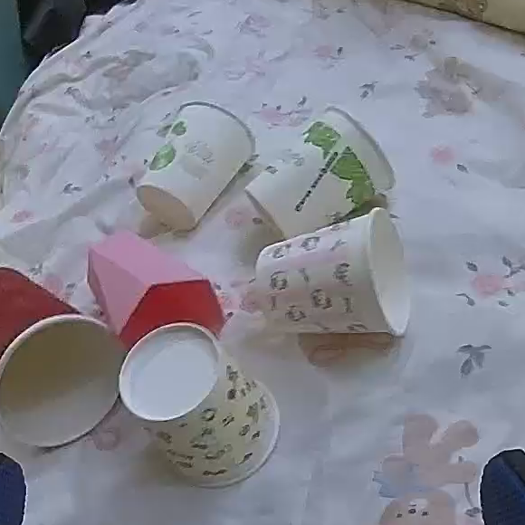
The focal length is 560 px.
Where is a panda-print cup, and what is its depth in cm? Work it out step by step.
Pixel: (342, 278)
Opposite edges: (333, 224), (333, 332)
Span in pixels = 332 - 224 = 108 px
Actual span: about 5.7 cm
Distance = focal length * actual span / span in pixels = 560 * 5.7 / 108 = 29.6 cm
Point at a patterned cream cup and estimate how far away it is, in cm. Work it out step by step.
Pixel: (337, 171)
Opposite edges: (275, 227), (370, 136)
Span in pixels = sqrt((370 - 275)^2 + (227 - 136)^2) = 132 px
Actual span: about 8.3 cm
Distance = focal length * actual span / span in pixels = 560 * 8.3 / 132 = 35.2 cm
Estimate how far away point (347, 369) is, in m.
0.308
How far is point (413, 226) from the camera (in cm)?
35.9
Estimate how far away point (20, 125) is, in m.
0.590
